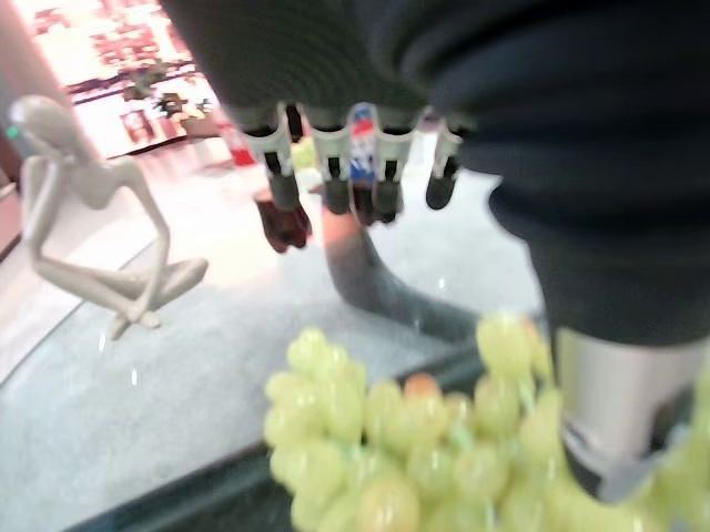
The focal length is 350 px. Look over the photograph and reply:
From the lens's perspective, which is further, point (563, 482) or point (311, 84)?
point (563, 482)

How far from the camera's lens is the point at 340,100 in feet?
0.284

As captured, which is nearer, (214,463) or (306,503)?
(306,503)

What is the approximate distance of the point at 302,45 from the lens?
70 millimetres

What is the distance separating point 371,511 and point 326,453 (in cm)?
3.0

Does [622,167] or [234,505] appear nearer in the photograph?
[622,167]

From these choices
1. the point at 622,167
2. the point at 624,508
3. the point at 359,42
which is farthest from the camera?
the point at 624,508

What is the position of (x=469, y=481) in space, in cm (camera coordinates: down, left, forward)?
(7.6, -4.1, 13.7)

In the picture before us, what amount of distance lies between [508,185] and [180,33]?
66 mm

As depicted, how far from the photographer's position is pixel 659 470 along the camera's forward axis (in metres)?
0.109

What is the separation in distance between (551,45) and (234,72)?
0.201 ft

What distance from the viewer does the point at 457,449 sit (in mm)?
149

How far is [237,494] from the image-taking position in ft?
0.609

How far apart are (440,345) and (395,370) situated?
0.132 feet

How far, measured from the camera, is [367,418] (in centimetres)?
17.3

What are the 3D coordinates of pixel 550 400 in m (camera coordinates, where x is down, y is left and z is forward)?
(0.047, -0.076, 0.143)

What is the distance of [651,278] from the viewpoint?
48 mm

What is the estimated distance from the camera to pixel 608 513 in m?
0.102

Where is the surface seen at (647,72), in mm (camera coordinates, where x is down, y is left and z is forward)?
(-24, -33, 40)

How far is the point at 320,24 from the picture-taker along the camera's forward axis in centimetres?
6.5

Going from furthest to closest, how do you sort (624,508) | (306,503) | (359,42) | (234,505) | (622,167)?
(234,505) → (306,503) → (624,508) → (359,42) → (622,167)

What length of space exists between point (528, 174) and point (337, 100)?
0.055 metres

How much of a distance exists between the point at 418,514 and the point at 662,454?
94mm
